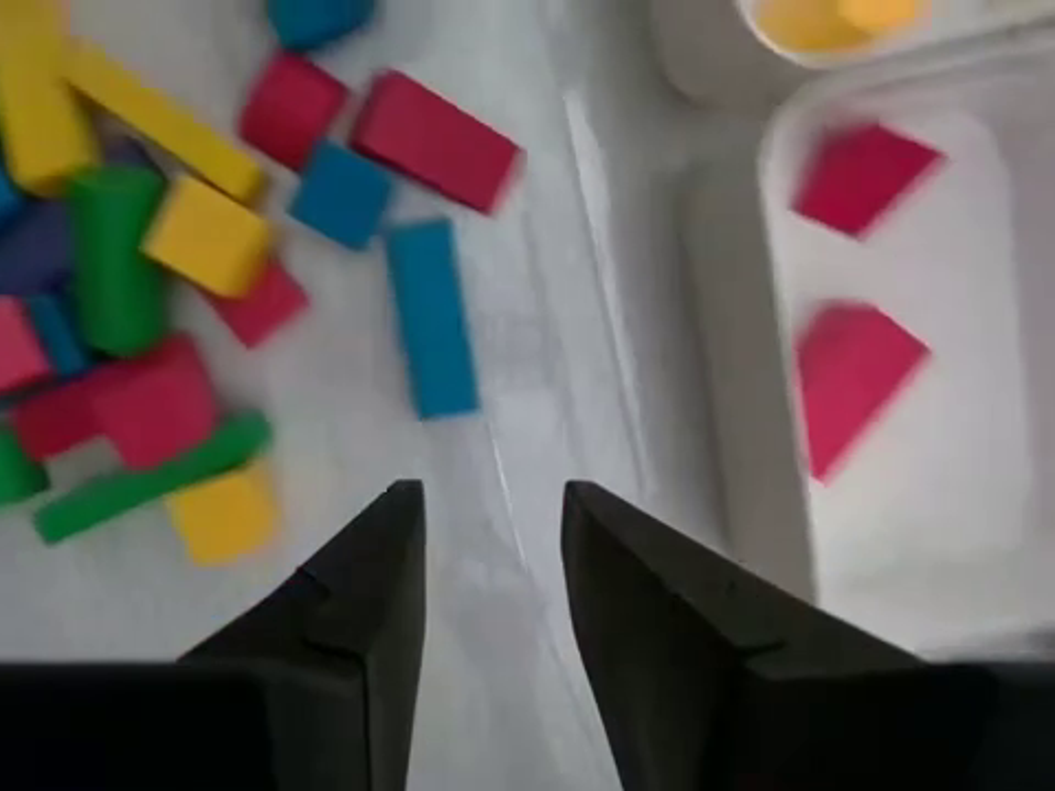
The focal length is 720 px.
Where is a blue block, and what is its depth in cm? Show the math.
Pixel: (429, 315)
Endpoints: (416, 223), (447, 416)
Size in pixels = √((447 - 416)² + (416 - 223)²) = 195 px
True size ≈ 7.4 cm
Depth = focal length × true size / size in pixels = 720 × 7.4 / 195 = 27.3 cm
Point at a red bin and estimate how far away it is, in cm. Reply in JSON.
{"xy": [950, 462], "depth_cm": 29.0}
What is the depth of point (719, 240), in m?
0.243
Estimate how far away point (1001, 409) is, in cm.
28.7
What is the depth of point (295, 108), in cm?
25.5
